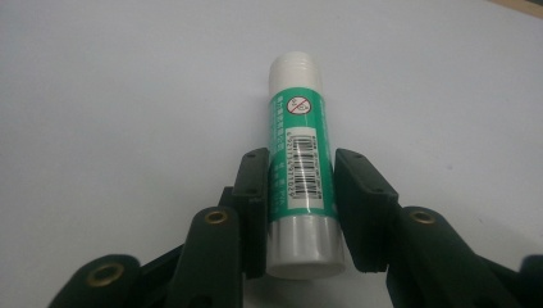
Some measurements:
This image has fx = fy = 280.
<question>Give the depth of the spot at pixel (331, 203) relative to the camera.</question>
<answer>roughly 3.2 inches</answer>
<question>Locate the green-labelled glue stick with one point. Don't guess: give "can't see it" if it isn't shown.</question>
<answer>(299, 179)</answer>
